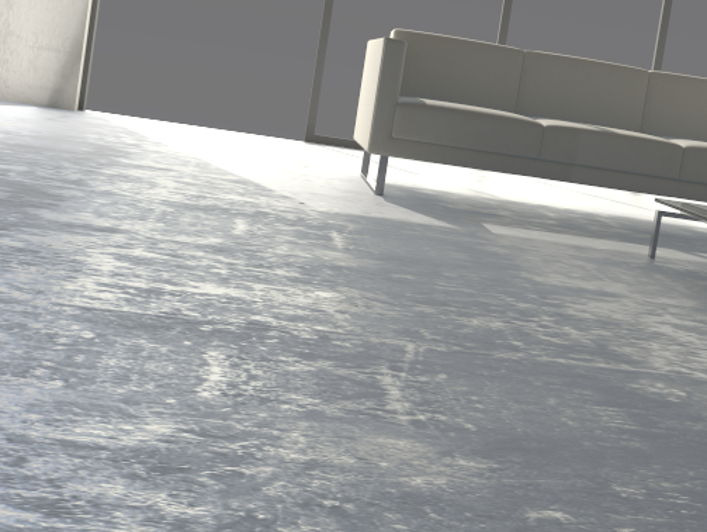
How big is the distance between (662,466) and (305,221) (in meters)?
2.11

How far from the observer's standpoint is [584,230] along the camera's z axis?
455 centimetres

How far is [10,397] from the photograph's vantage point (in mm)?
1560

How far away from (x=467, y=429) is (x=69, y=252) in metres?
1.19

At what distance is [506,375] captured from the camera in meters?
2.03

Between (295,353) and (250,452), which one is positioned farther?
(295,353)

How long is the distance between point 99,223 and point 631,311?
4.18 ft

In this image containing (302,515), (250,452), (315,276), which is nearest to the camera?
(302,515)

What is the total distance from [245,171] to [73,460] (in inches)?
141

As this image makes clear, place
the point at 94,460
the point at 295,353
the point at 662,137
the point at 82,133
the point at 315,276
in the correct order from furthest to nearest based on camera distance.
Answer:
the point at 82,133 > the point at 662,137 > the point at 315,276 > the point at 295,353 > the point at 94,460

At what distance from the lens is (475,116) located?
4.68m

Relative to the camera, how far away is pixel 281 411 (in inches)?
65.0

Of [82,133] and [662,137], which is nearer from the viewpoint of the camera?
[662,137]

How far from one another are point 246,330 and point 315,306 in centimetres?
31

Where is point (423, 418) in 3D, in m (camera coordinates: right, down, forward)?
(0.10, 0.21, 1.70)

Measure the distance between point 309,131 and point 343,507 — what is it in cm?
596

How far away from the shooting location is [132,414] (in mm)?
1556

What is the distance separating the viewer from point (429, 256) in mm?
3265

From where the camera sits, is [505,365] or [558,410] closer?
[558,410]

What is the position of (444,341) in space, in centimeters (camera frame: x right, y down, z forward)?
(16, 13, 223)

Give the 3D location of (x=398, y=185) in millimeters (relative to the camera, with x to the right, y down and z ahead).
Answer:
(192, -343, 5294)

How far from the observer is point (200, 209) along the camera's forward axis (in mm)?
3565

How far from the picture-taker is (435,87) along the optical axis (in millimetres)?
5251
